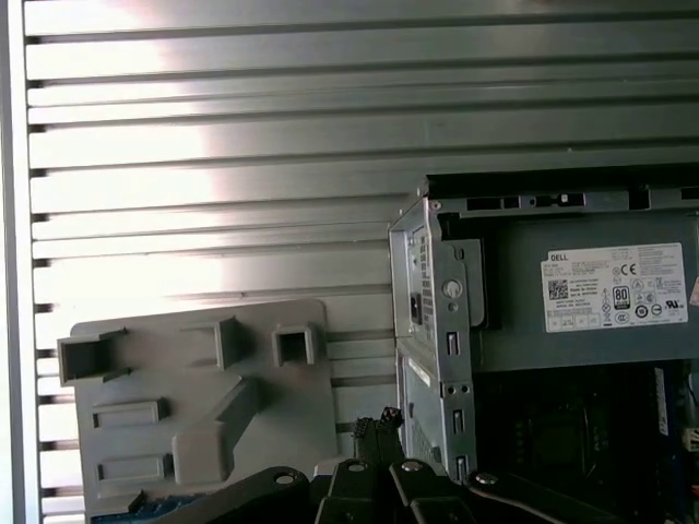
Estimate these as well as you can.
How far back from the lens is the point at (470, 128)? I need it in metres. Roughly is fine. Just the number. 0.39
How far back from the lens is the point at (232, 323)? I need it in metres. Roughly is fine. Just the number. 0.36
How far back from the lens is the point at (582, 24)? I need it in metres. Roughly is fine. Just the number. 0.39
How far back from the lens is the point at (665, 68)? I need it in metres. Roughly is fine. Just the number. 0.39
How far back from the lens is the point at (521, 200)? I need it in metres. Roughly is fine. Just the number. 0.22
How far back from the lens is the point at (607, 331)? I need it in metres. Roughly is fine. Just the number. 0.23
